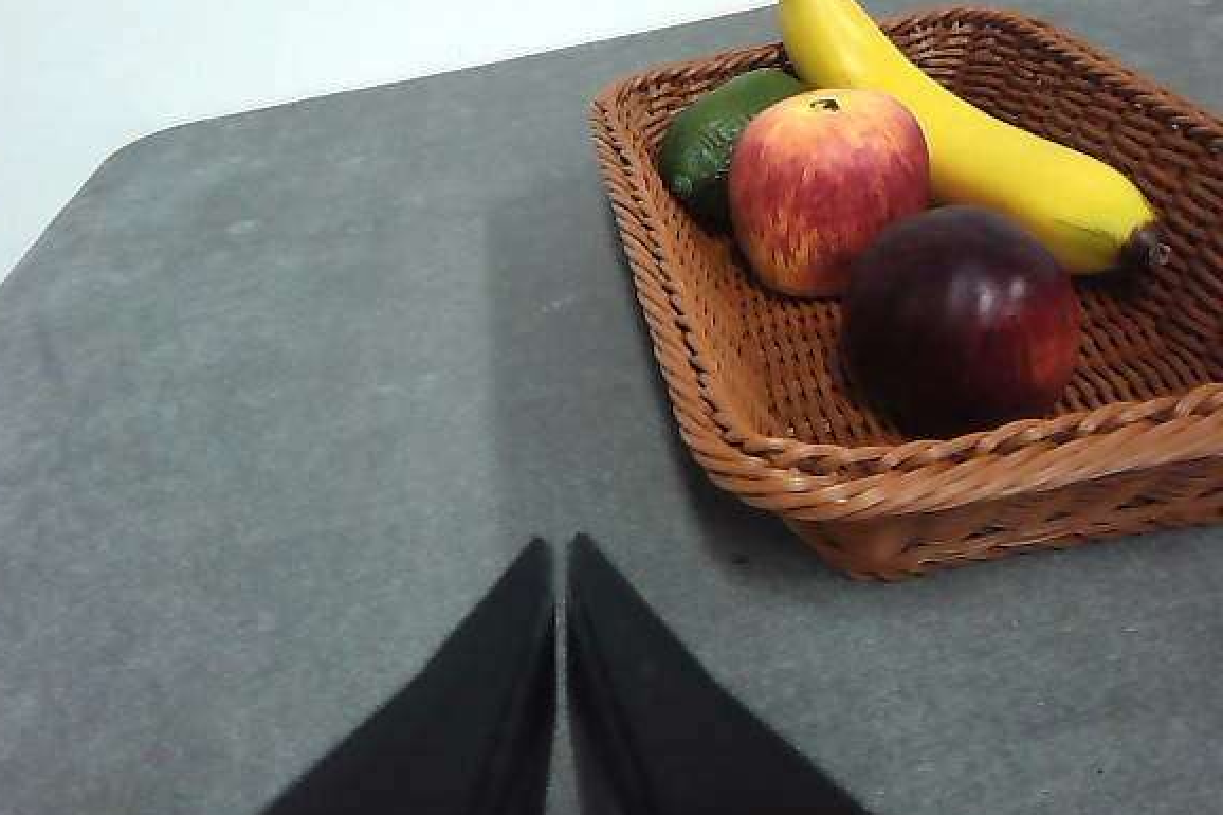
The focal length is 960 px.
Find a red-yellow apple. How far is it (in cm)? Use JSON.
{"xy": [830, 164], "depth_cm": 31.5}
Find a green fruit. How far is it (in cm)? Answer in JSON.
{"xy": [703, 132], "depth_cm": 38.3}
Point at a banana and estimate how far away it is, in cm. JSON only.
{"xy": [1088, 214], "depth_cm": 30.6}
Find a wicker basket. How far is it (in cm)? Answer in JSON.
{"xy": [1122, 460], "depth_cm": 20.1}
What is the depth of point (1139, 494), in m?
0.23
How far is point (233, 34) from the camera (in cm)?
68.0
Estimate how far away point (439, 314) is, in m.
0.41
